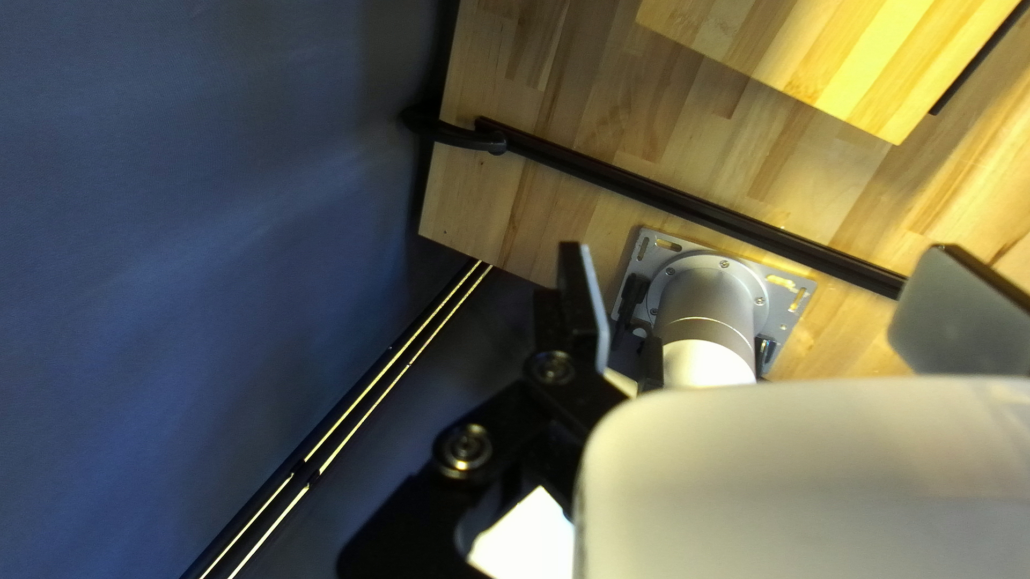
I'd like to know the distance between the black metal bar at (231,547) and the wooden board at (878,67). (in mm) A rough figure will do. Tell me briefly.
687 millimeters or so.

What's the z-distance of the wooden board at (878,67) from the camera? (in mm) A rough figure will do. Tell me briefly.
About 347 millimeters from the camera.

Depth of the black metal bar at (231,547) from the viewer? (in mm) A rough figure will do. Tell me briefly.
Around 572 millimeters.

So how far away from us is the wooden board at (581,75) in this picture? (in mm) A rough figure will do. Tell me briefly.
Approximately 560 millimeters.

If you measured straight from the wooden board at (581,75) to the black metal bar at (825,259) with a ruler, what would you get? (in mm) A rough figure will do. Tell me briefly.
roughly 300 millimeters

